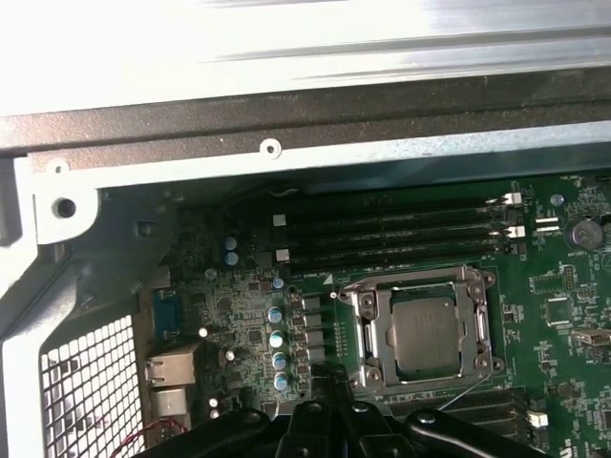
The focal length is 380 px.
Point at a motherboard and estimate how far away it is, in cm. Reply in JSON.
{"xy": [564, 316], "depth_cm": 24.4}
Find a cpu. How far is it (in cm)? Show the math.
Position in the image: (425, 329)
Opposite edges: (420, 298), (428, 371)
Size in pixels = √((428 − 420)² + (371 − 298)²) = 73 px
Real size ≈ 4.5 cm
Depth = focal length × real size ÷ size in pixels = 380 × 4.5 ÷ 73 = 23.4 cm
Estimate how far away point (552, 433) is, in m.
0.242
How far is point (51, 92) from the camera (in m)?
0.087
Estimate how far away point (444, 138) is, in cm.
9.2
